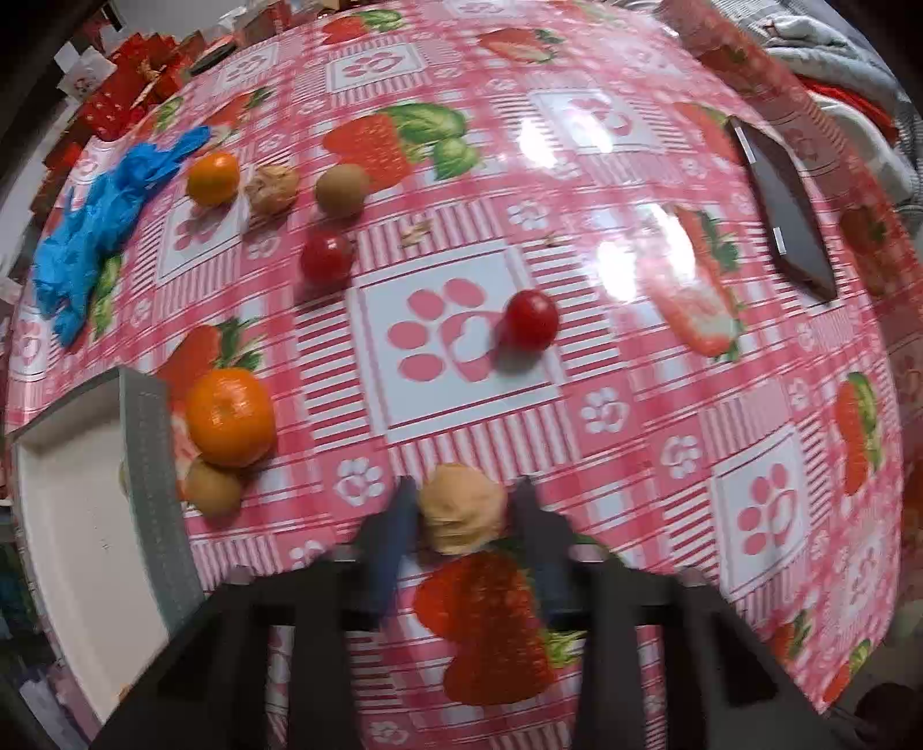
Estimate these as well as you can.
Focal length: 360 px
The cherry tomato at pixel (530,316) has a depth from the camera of 5 inches.
